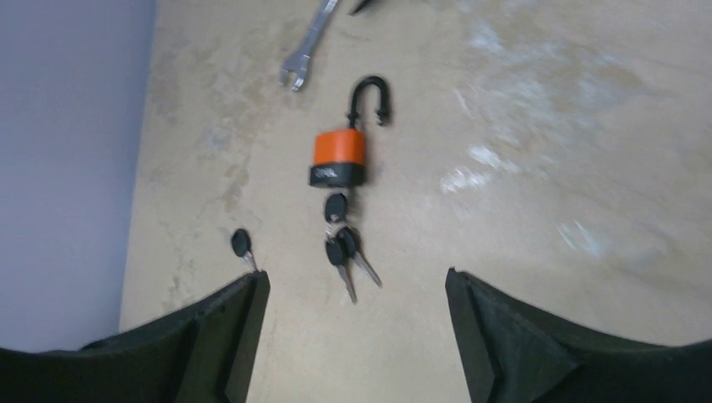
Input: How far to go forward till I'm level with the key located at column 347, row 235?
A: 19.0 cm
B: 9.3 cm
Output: B
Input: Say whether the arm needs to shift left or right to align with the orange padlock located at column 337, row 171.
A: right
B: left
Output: B
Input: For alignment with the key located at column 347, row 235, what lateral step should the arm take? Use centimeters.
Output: left by 1.0 cm
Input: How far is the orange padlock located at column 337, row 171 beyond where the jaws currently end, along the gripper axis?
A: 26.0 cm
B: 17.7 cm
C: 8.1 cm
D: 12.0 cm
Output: D
